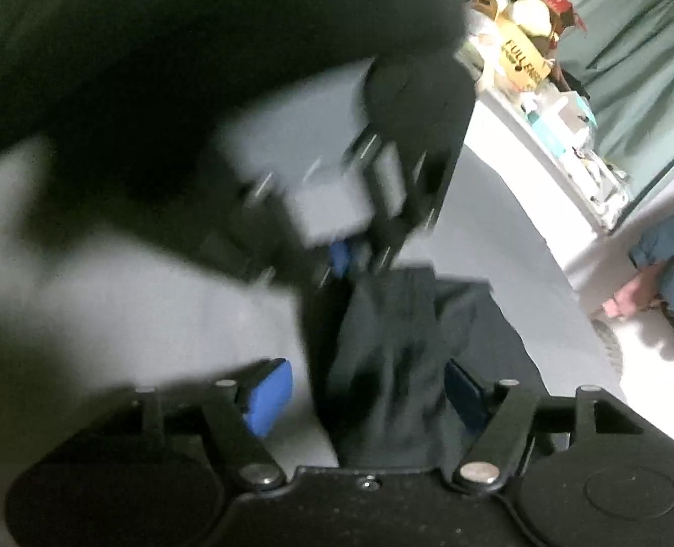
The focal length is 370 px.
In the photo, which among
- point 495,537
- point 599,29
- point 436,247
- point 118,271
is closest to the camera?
point 495,537

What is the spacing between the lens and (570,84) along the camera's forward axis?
121.1cm

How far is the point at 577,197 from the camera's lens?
1.034 metres

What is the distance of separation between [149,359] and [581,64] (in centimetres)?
186.4

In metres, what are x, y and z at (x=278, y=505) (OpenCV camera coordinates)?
(-0.010, 0.036, 0.049)

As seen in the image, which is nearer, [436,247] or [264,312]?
[264,312]

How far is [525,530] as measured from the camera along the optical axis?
3.9 centimetres

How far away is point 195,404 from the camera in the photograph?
0.085 m

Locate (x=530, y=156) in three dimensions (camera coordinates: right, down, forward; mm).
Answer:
(518, -321, 880)

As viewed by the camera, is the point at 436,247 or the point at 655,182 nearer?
the point at 436,247

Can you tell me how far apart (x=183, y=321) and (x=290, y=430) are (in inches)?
2.70

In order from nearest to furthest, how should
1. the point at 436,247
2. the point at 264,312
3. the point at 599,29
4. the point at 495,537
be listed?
the point at 495,537, the point at 264,312, the point at 436,247, the point at 599,29

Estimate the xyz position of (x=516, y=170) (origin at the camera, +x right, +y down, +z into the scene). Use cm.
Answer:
(48.9, -28.6, 91.6)

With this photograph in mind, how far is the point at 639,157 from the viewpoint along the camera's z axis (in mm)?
1014

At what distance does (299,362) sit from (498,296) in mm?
296

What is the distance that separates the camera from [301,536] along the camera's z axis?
4.3 cm

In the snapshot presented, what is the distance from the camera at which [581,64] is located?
121.7cm

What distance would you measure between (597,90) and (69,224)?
1.834 metres

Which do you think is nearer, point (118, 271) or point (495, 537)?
point (495, 537)

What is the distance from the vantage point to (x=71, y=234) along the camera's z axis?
0.139 metres

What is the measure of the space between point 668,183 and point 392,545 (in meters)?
1.745

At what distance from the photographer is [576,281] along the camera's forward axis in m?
1.488

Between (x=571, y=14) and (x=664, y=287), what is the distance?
1010mm
